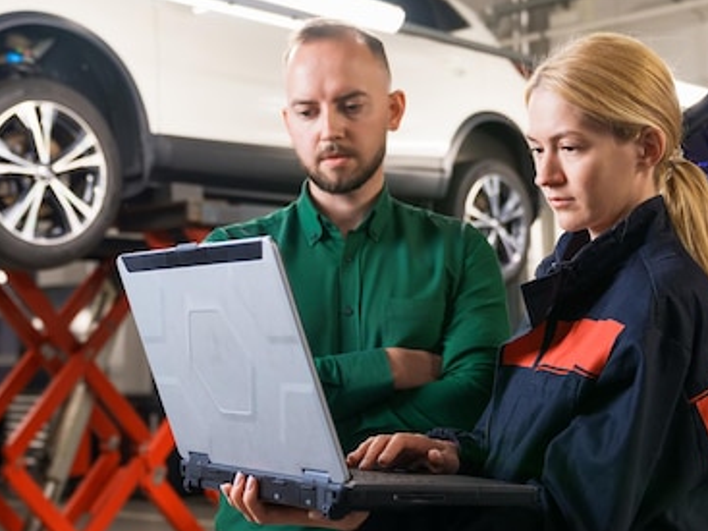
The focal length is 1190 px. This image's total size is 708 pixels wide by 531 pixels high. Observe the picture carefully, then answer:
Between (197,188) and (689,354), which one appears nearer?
(689,354)

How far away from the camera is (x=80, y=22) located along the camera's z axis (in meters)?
4.49

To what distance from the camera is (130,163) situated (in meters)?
4.72

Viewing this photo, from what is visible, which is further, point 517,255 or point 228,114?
point 517,255

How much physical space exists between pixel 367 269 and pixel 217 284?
1.27 feet

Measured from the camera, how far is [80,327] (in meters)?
11.4

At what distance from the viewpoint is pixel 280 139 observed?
5.00 metres

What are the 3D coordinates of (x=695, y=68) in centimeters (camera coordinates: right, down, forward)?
(256, -148, 875)

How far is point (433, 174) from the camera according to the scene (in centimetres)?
563

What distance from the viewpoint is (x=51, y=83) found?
4.39 meters

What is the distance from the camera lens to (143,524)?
8709mm

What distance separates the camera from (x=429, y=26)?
5.79 meters

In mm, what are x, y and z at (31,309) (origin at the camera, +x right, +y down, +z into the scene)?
(-1477, 204, 5563)

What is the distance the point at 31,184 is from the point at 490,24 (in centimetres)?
596

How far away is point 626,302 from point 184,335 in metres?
0.48

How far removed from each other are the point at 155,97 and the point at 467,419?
3.36 metres

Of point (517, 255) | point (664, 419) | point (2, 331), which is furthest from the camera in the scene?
point (2, 331)

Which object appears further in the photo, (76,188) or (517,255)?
(517,255)

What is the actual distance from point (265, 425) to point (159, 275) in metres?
0.22

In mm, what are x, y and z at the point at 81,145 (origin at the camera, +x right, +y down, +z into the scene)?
(-998, -440, 4440)

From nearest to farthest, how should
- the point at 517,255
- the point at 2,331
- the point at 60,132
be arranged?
the point at 60,132 → the point at 517,255 → the point at 2,331

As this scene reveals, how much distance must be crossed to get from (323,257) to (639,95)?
1.66 ft

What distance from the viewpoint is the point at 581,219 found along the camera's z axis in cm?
131
